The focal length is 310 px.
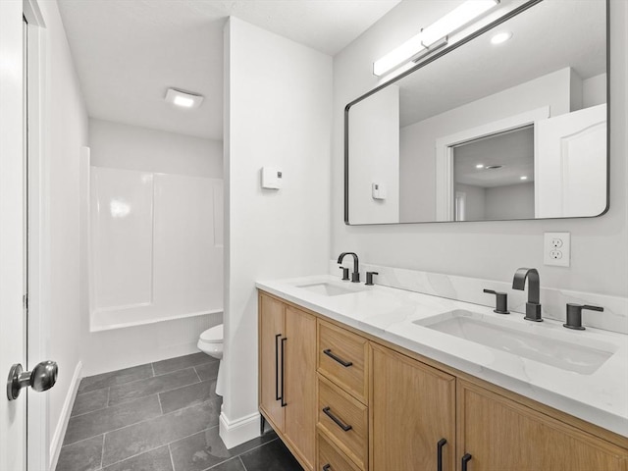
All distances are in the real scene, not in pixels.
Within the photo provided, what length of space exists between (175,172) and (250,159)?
2.18 m

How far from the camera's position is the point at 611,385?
617 mm

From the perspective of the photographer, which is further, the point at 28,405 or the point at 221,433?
the point at 221,433

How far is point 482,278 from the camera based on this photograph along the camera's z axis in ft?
4.27

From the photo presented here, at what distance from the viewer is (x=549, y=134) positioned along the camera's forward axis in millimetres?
1095

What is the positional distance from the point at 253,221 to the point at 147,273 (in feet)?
6.46

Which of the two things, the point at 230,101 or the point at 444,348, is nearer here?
the point at 444,348

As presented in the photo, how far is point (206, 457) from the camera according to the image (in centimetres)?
163

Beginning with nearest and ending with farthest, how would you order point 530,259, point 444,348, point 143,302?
point 444,348, point 530,259, point 143,302

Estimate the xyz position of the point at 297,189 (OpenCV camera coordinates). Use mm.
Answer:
(-104, -294, 1991)

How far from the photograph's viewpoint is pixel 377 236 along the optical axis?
1.81m

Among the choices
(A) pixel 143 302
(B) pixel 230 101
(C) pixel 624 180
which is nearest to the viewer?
(C) pixel 624 180

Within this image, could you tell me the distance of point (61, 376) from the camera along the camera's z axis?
1.78 m

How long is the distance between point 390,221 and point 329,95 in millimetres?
1036

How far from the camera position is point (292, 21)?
1789 mm

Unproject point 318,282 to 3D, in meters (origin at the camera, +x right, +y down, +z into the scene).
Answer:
(0.03, 0.29, 1.90)

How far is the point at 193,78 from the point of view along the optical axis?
2.40m

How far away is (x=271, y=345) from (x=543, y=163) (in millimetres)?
1486

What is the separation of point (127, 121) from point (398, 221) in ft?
10.1

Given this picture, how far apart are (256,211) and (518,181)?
4.24ft

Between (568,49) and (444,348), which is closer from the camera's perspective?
(444,348)

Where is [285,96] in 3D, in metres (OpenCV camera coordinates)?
(-0.18, -0.87, 1.94)

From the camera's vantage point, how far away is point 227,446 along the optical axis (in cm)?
171
